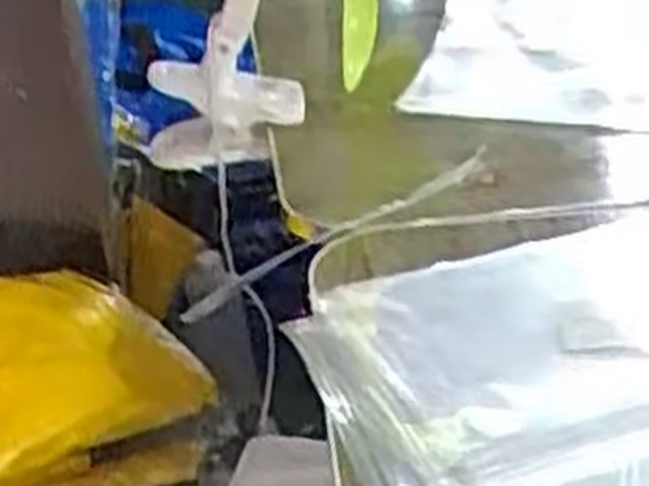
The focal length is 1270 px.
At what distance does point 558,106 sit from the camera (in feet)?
3.514

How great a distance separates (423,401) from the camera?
704 mm

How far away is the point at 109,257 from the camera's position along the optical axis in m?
1.155

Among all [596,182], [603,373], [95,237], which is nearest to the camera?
[603,373]

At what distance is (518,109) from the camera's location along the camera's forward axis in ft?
3.577

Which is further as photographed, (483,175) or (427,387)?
(483,175)

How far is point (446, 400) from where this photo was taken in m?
0.706

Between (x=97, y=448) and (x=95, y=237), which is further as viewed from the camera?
(x=95, y=237)

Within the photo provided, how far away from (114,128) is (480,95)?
0.411 meters

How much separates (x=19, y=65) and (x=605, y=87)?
489mm

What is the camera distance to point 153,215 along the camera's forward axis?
1306 mm

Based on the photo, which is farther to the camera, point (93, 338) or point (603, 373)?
point (93, 338)

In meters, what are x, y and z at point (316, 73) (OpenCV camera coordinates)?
(-0.007, -0.152, 1.142)

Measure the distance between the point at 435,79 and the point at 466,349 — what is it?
1.218 ft

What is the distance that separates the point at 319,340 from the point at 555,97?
43.6 centimetres

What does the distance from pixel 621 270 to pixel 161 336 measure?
428 millimetres

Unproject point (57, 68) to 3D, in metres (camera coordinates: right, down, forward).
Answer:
(-0.221, -0.145, 1.060)

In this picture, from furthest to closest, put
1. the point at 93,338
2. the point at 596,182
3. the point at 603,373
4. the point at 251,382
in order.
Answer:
the point at 251,382
the point at 93,338
the point at 596,182
the point at 603,373

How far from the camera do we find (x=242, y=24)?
98.6 cm

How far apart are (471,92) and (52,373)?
0.408 metres

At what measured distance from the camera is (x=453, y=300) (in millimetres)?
791

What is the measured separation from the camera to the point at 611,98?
1061 mm

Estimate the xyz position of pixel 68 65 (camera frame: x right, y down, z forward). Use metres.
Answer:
(-0.213, -0.148, 1.064)
